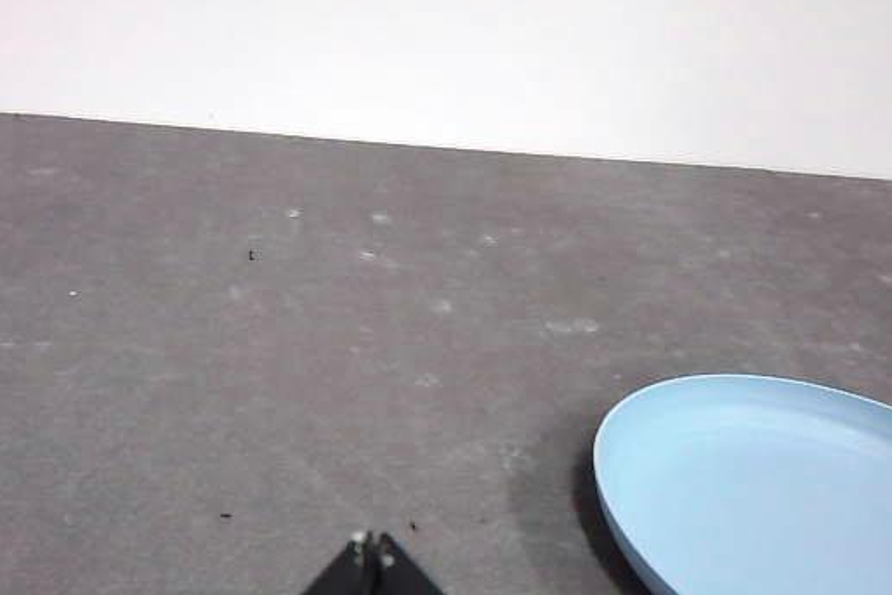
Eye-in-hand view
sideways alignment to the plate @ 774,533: Right by 16 centimetres.
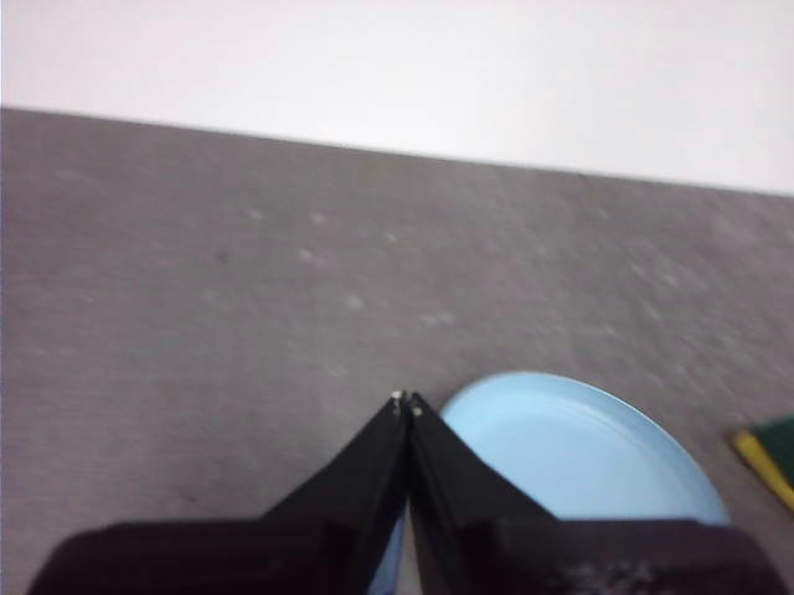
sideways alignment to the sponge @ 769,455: Right by 29 centimetres.
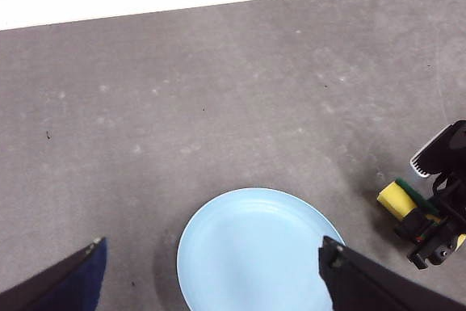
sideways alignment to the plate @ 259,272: Right by 5 centimetres.
